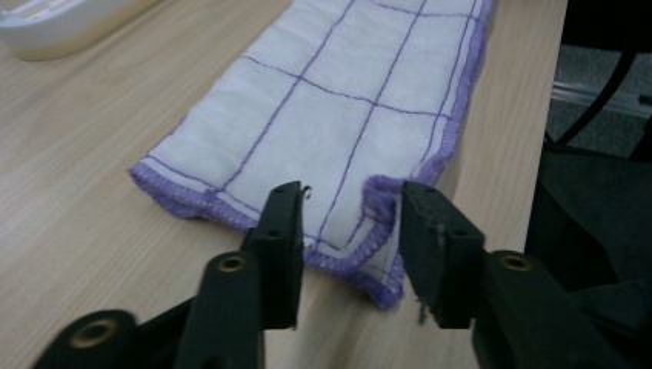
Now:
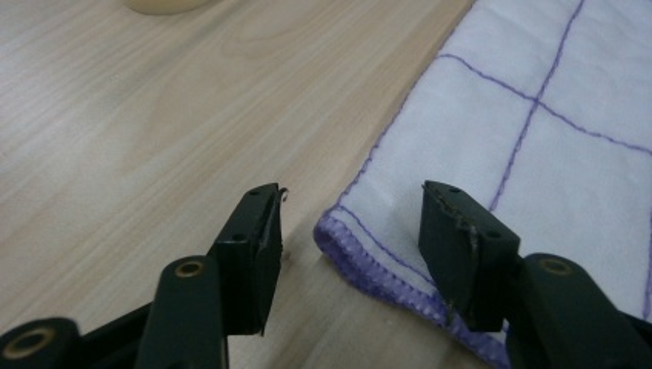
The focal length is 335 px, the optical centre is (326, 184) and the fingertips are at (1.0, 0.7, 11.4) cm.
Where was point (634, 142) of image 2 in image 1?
[360, 95]
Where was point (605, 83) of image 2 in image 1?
[349, 62]
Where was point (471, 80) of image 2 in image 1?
[256, 69]
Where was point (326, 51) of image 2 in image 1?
[174, 70]
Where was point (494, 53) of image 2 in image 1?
[274, 51]
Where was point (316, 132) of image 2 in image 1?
[157, 125]
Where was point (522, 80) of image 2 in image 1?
[291, 66]
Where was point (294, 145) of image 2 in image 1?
[140, 135]
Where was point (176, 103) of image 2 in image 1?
[51, 121]
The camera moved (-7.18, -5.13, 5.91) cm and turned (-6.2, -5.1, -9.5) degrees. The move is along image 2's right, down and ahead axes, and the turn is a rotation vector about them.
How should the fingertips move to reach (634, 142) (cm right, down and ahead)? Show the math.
Match in image 1: (360, 95)
Lens distortion: small
With the camera's turn undone = (360, 95) rotated by (6.2, 5.1, 9.5) degrees = (410, 63)
Shift in x = 410 − 634 = -224 px
Pixels from centre = 410 − 326 = 84 px
Depth = (focal length × move right − pixels from centre × move ahead) ÷ shift = (335 × (-7.18) − 84 × 5.91) ÷ (-224) = (-2405.3 − 496.44) ÷ (-224) = -2901.74 ÷ (-224) = 13.0 cm
Right of the camera ≈ 12.1 cm
Down from the camera ≈ -1.7 cm
Offset = (right, down, depth) − fingertips = (12.1, -1.7, 13.0) − (1.0, 0.7, 11.4) = (11.1, -2.4, 1.6) cm
Between the fingers? no
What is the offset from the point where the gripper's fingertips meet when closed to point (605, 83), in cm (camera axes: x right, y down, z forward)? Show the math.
Match in image 1: (349, 62)
Lens distortion: small
With the camera's turn undone = (349, 62) rotated by (6.2, 5.1, 9.5) degrees = (405, 26)
Shift in x = 405 − 605 = -200 px
Pixels from centre = 405 − 326 = 79 px
Depth = (focal length × move right − pixels from centre × move ahead) ÷ shift = (335 × (-7.18) − 79 × 5.91) ÷ (-200) = (-2405.3 − 466.89) ÷ (-200) = -2872.19 ÷ (-200) = 14.4 cm
Right of the camera = (x − centre x) × depth ÷ focal length = (605 − 326) × 14.4 ÷ 335 = 12.0 cm
Down from the camera = (y − centre y) × depth ÷ focal length = (83 − 184) × 14.4 ÷ 335 = -4.3 cm
Offset = (right, down, depth) − fingertips = (12.0, -4.3, 14.4) − (1.0, 0.7, 11.4) = (11.0, -5.0, 3.0) cm
Between the fingers? no
